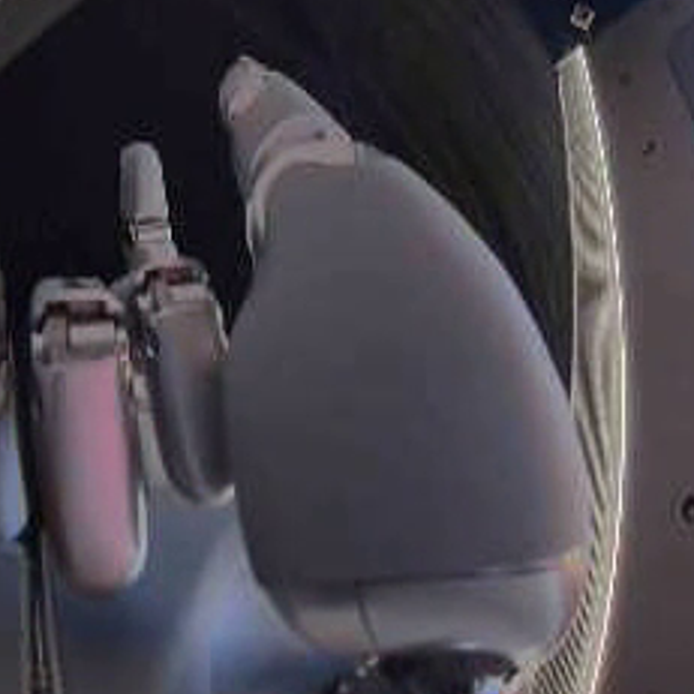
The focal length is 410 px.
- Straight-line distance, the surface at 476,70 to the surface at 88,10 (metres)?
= 1.50
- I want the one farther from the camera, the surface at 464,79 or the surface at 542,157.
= surface at 542,157
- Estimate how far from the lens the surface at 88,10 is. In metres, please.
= 0.23
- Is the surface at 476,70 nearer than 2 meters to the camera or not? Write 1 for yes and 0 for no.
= 1
